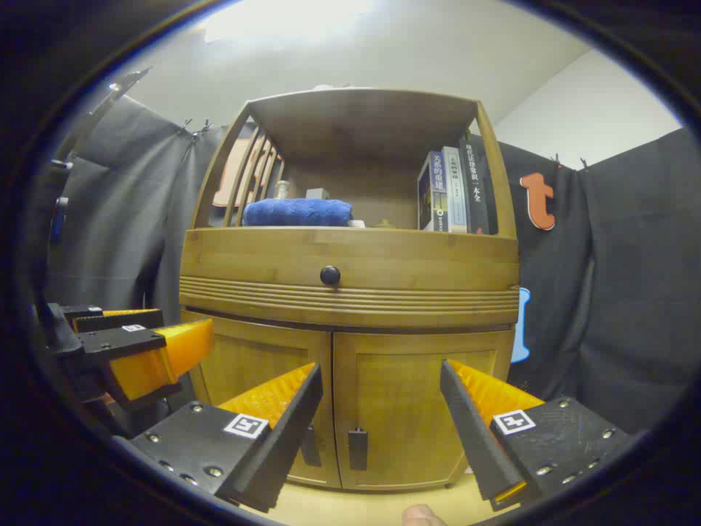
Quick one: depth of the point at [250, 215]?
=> 372 mm
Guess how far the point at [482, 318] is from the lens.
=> 280 mm
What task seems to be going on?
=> Approaching a wooden cabinet with open grippers
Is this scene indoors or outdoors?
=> Indoors
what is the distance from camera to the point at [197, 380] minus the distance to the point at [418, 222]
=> -306 mm
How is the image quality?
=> The image is fairly bright but slightly soft, with strong fisheye distortion and dark edges.
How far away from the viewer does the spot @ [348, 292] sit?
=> 303 mm
